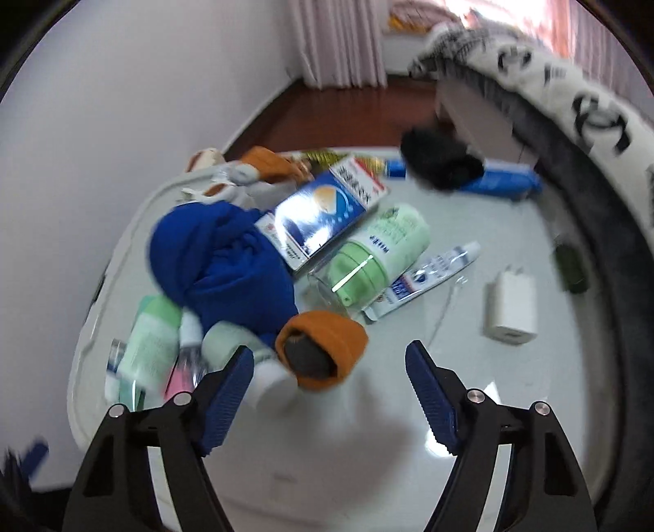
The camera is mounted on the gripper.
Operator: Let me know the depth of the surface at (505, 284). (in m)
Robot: 0.167 meters.
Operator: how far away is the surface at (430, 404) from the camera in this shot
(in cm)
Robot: That's 8.0 centimeters.
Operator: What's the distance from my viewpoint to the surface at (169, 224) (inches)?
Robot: Maybe 5.5 inches.
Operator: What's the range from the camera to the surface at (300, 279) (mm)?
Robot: Maybe 216 millimeters.
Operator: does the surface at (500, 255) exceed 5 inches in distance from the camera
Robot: yes
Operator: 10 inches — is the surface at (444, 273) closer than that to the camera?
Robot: yes
